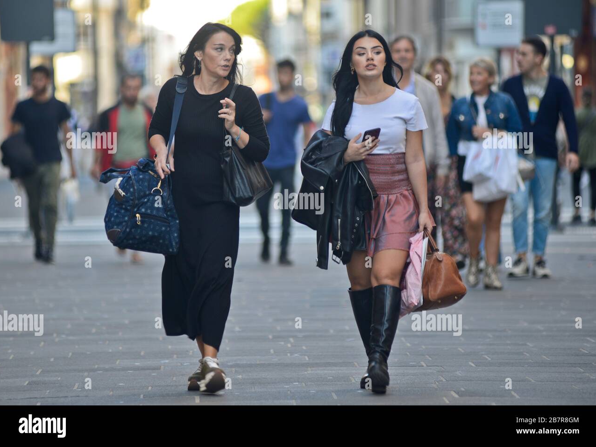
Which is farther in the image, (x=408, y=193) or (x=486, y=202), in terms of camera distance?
(x=486, y=202)

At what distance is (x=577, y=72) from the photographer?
113 ft

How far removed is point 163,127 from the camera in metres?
5.91

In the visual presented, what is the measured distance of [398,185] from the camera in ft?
19.1

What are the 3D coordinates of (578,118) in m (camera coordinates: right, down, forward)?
(4.14, -1.55, 17.15)

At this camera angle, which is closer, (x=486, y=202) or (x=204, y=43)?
(x=204, y=43)

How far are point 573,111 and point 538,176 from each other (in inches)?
26.2

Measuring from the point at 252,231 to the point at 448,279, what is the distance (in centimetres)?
1108

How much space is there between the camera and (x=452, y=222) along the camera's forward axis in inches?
425

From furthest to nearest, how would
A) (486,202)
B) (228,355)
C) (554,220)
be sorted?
(554,220) > (486,202) > (228,355)

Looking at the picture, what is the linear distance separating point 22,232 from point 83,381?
10923 millimetres

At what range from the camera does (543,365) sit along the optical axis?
630 cm

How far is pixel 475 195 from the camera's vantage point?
9.65 metres

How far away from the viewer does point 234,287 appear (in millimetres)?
10110

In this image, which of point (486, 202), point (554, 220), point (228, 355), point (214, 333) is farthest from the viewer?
point (554, 220)

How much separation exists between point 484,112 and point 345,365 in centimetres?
388

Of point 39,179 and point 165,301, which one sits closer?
point 165,301

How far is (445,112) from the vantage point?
10850 mm

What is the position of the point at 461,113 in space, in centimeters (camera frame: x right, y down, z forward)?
(138, -93, 978)

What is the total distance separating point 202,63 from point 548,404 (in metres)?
2.37

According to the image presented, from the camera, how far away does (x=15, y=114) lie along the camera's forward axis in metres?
12.6

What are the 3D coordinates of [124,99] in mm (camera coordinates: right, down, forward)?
(-1862, -1337, 12494)

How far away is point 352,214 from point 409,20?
142 ft
